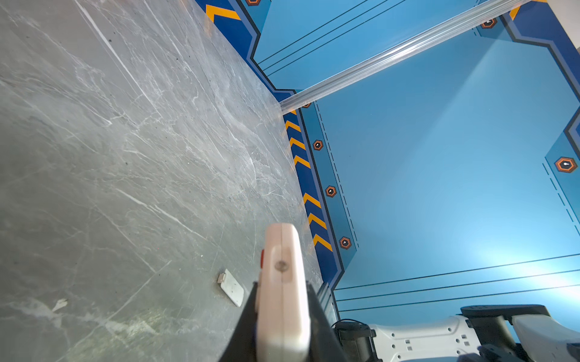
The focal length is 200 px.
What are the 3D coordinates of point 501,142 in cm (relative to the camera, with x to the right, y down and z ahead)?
(70.4, -10.4, 65.0)

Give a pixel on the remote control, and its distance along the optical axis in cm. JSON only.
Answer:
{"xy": [282, 260], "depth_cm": 7.7}

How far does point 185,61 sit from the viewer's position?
0.356 meters

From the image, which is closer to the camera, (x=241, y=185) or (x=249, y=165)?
(x=241, y=185)

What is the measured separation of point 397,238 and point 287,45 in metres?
0.732

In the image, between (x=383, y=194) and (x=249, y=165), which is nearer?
(x=249, y=165)

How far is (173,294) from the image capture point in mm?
220

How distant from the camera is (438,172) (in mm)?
708

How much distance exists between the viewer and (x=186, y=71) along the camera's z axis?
0.351 m

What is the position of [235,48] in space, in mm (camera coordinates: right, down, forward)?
(-142, -368, 618)

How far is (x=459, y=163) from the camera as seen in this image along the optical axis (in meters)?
0.687

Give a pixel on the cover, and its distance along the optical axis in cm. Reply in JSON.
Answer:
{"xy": [231, 287], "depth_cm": 29.5}

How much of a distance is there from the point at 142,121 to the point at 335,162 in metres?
0.723

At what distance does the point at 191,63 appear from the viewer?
0.368m

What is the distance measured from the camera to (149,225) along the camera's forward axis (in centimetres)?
21.7

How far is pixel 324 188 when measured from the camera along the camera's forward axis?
0.856 m

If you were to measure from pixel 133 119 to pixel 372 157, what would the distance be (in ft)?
2.528

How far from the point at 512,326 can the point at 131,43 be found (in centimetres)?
75.5
